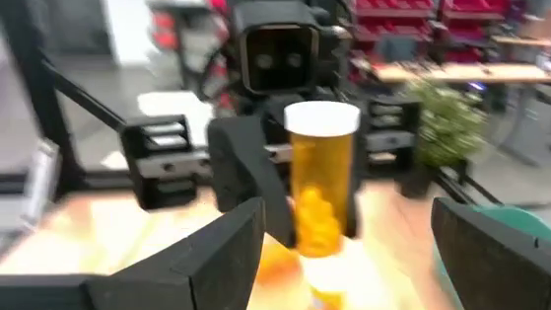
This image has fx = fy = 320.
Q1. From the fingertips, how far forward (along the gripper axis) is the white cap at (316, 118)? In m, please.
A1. 0.01

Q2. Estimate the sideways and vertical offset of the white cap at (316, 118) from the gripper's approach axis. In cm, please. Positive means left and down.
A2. 1, -3

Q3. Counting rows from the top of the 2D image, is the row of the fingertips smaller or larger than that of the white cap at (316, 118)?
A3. larger

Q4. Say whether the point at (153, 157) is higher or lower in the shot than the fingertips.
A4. higher

